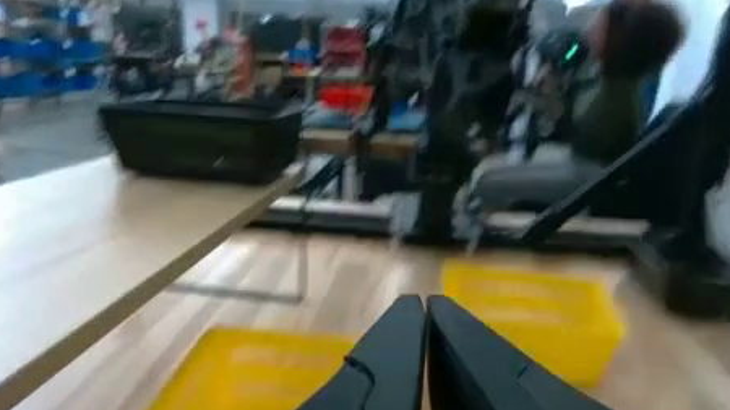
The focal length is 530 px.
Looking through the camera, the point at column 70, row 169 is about 48.1 centimetres away.
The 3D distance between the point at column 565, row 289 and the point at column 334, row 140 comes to 136.6 centimetres.
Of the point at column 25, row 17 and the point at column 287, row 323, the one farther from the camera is the point at column 25, row 17.
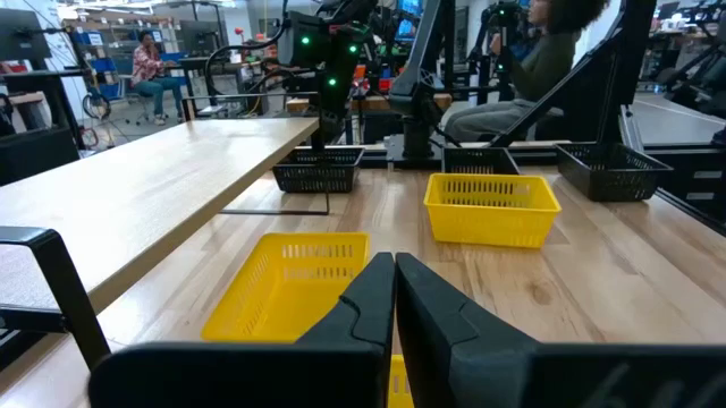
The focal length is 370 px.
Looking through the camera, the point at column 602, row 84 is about 70.7 centimetres away.
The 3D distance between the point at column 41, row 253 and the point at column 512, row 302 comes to 36.5 centimetres.
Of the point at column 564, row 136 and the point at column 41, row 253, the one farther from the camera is the point at column 564, row 136.
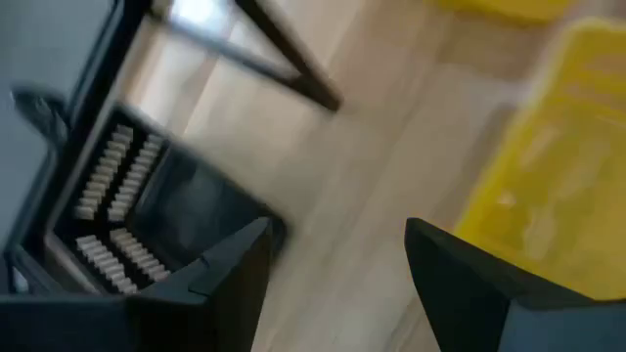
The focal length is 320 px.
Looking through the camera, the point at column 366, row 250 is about 21.2 centimetres away.
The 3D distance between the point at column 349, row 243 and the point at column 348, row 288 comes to 3.0 centimetres.
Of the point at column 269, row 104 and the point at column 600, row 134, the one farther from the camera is the point at column 269, row 104.
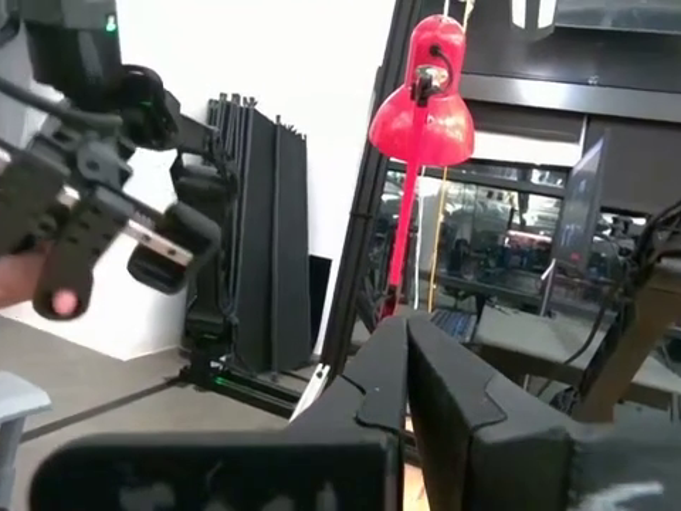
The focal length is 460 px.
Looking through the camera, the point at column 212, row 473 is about 3.5 centimetres away.
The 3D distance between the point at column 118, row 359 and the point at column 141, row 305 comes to 39.6 centimetres.
